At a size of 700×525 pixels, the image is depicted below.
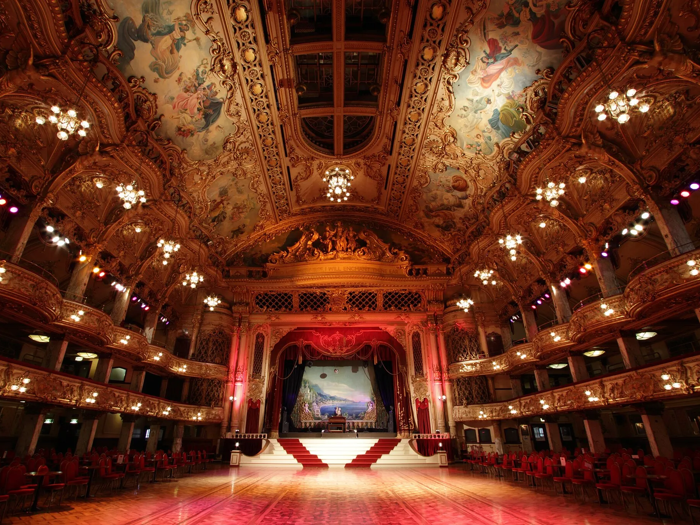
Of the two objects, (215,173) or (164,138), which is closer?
(164,138)

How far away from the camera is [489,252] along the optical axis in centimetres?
1834

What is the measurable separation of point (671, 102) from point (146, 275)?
20.2m

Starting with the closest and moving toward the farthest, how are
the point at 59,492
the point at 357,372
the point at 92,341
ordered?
the point at 59,492 < the point at 92,341 < the point at 357,372

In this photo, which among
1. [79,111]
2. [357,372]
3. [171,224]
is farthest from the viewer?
[357,372]

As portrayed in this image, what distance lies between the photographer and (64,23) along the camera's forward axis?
29.8 ft

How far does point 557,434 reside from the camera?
1507 centimetres

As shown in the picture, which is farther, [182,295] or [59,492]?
[182,295]

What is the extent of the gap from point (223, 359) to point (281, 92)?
1383 centimetres

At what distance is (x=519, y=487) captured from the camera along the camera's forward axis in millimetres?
10457

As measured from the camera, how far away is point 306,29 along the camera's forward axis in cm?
1285

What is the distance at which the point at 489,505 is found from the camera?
7854 millimetres

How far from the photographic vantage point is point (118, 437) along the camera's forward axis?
19.0m

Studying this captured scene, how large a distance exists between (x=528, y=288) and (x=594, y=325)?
18.1ft

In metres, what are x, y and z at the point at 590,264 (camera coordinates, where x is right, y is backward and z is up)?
(9.07, -14.07, -0.08)

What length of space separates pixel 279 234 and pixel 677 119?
1771 cm

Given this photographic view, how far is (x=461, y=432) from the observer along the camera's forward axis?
18.8 m

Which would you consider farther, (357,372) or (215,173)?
(357,372)

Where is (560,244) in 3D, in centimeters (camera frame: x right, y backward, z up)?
(853, -1512, 72)

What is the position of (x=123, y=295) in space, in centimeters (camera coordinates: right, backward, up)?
(-959, -1535, -141)

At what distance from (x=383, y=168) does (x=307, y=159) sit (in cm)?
370

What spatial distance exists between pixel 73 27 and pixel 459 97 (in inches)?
469

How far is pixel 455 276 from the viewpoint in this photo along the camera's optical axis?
21044 millimetres
